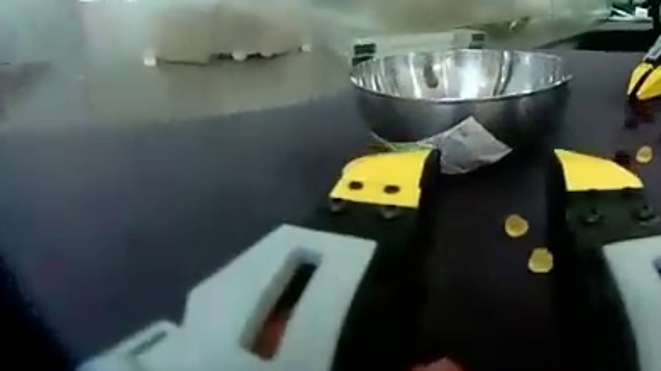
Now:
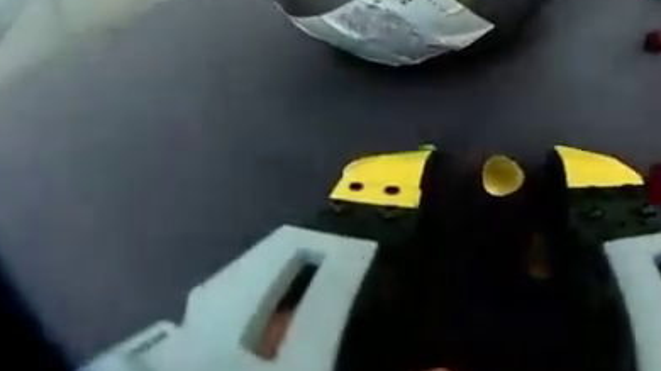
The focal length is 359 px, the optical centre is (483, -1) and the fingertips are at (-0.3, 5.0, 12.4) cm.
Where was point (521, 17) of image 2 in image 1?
[531, 143]
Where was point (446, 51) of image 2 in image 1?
[484, 164]
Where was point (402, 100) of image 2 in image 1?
[457, 197]
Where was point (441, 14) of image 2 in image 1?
[484, 143]
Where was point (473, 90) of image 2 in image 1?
[504, 190]
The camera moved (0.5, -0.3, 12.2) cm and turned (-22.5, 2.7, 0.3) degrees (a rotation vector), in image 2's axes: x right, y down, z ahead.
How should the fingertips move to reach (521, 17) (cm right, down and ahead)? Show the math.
Match in image 1: (531, 143)
Lens distortion: too large to triangulate
Depth by eye ≈ 16.0 cm
Right of the camera = (x - centre x) · depth / focal length = (521 - 483) · 16.0 / 359 = 1.7 cm
Down from the camera = (y - centre y) · depth / focal length = (17 - (-1)) · 16.0 / 359 = 0.8 cm
Offset = (right, down, depth) - fingertips = (1.7, 0.8, 16.0) - (-0.3, 5.0, 12.4) = (2.0, -4.2, 3.6) cm
Would closing now pinch that exact spot? no
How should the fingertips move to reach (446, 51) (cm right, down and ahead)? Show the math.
Match in image 1: (484, 164)
Lens distortion: too large to triangulate
Depth by eye ≈ 15.4 cm
Right of the camera = (x - centre x) · depth / focal length = (446 - 483) · 15.4 / 359 = -1.6 cm
Down from the camera = (y - centre y) · depth / focal length = (51 - (-1)) · 15.4 / 359 = 2.2 cm
Offset = (right, down, depth) - fingertips = (-1.6, 2.2, 15.4) - (-0.3, 5.0, 12.4) = (-1.3, -2.8, 3.0) cm
Would closing now pinch that exact spot? no
